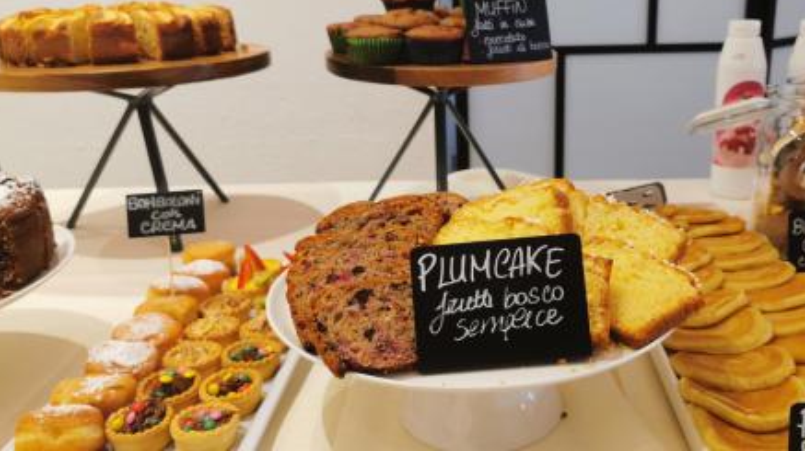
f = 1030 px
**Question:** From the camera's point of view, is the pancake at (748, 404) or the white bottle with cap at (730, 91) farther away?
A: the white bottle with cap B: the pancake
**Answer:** A

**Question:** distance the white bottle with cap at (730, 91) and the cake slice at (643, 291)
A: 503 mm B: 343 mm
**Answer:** A

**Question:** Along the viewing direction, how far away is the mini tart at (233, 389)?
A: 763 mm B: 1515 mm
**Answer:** A

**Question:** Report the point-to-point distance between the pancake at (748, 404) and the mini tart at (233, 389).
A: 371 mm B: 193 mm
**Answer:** A

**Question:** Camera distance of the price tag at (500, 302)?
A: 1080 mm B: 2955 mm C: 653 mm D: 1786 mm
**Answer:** C

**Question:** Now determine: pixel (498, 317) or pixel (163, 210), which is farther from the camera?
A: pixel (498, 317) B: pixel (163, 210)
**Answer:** B

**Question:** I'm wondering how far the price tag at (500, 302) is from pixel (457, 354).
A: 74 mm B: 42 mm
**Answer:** B

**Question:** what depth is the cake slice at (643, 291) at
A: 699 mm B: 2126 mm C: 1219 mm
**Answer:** A

